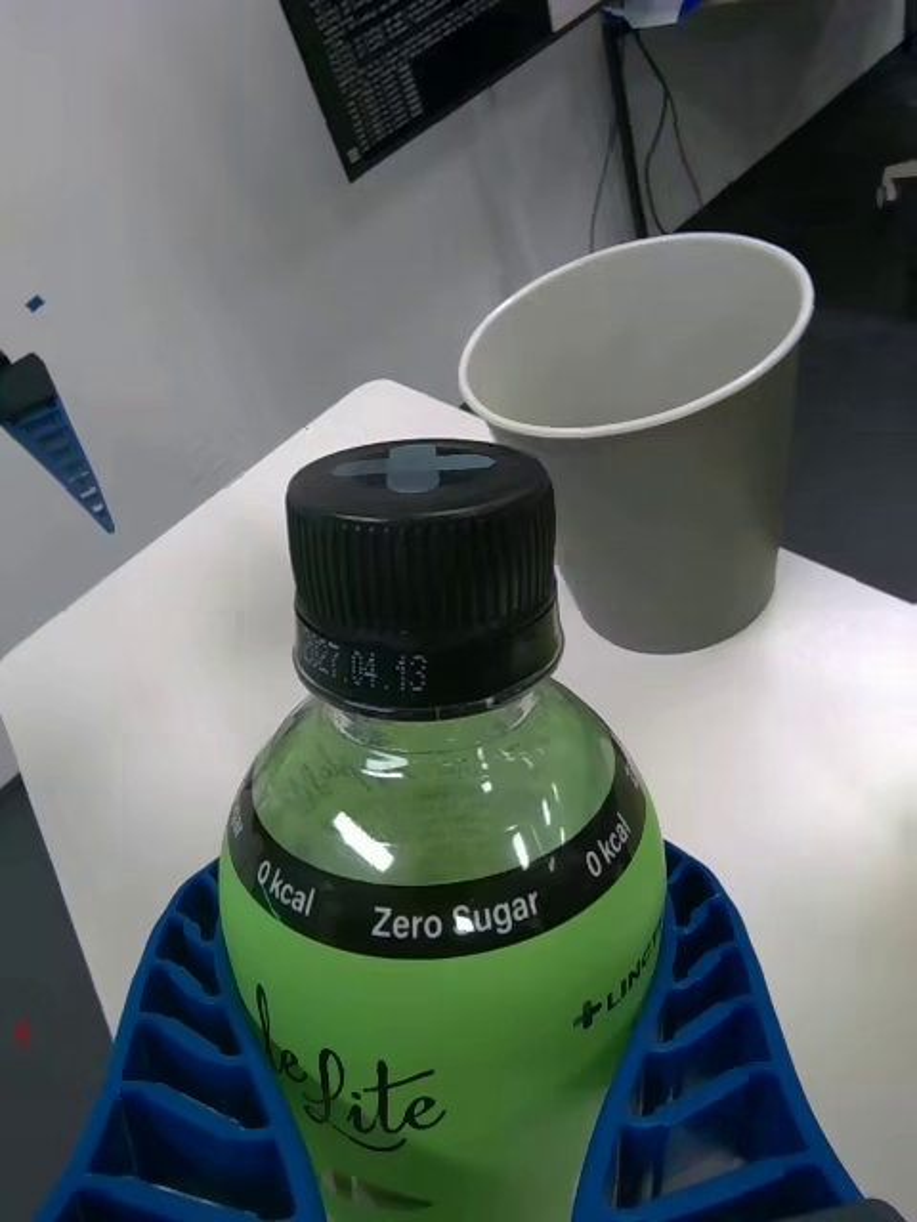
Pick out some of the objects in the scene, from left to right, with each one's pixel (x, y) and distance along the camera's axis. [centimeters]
- black monitor: [383, 73], 136.4 cm
- gray paper cup: [652, 380], 57.2 cm

